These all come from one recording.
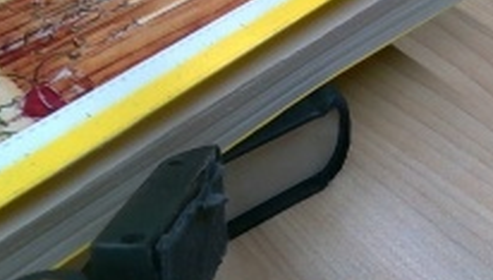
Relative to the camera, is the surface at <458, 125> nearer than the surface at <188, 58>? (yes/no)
no
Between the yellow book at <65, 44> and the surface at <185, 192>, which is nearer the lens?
the surface at <185, 192>
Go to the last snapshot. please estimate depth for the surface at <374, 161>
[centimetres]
16.4 cm
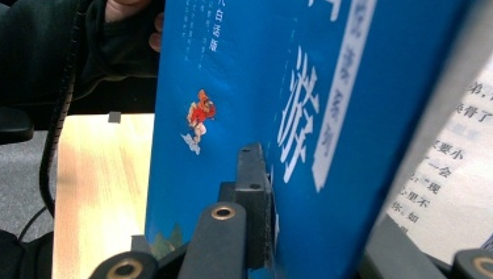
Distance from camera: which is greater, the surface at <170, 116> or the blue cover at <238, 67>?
the surface at <170, 116>
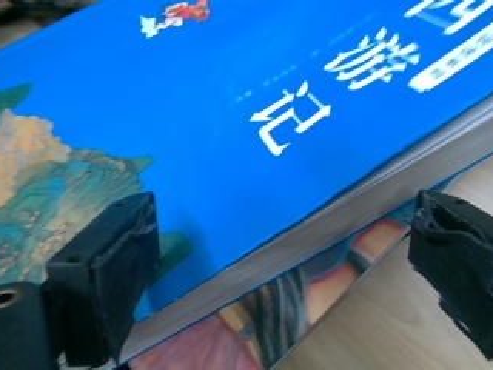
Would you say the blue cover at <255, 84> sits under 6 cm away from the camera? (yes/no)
no
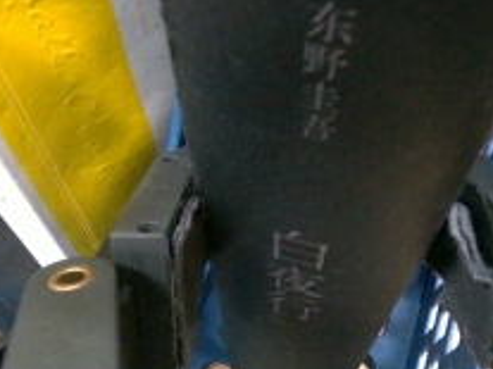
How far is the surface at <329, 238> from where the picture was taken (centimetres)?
7.0 cm
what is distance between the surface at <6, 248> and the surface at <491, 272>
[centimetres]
15.3 cm
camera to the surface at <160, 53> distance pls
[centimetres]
13.4 cm
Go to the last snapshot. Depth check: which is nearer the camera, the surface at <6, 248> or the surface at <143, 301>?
the surface at <143, 301>
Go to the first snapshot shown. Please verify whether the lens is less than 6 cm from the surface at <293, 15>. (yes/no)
no
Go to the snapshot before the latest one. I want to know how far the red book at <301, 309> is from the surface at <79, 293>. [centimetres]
7.8 cm
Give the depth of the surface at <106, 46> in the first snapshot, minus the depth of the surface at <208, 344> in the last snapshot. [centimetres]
-9.0 cm
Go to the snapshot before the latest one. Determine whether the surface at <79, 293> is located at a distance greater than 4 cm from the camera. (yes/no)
yes
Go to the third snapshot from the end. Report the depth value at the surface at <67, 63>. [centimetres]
26.4 cm
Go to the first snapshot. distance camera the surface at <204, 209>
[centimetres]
8.4 cm
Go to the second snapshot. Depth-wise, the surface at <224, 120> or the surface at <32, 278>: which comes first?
the surface at <224, 120>
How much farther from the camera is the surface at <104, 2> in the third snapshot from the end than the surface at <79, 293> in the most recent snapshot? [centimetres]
16.3 cm
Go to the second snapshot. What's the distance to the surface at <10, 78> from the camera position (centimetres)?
28.9 cm
